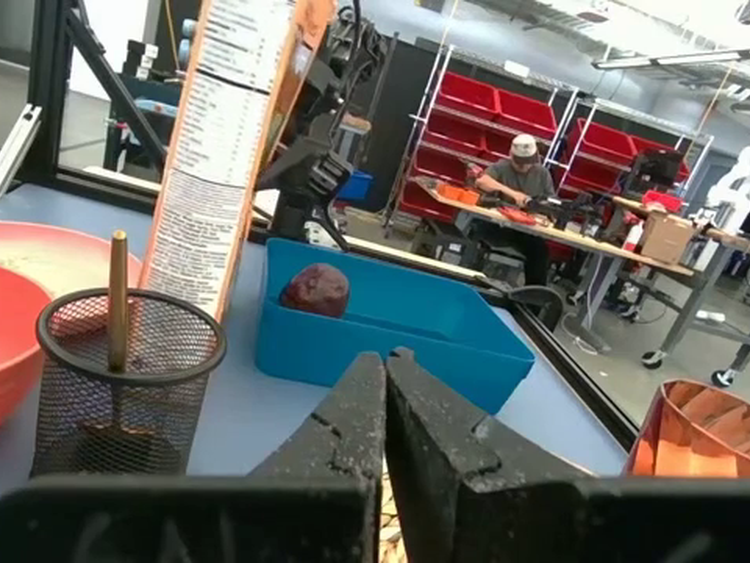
Distance the end effector must still advance to draw level with the blue tray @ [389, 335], in inches? A rough figure will do. Just the number. Answer: 11
Do you need to move left to be aligned with the blue tray? Return a boolean. Answer: false
Is the dark-red fruit leftwards compared to the claw? Return a boolean. Answer: true
Robot self-check: advance 40 inches in gripper direction; still short of the dark-red fruit? Return a boolean. Answer: false
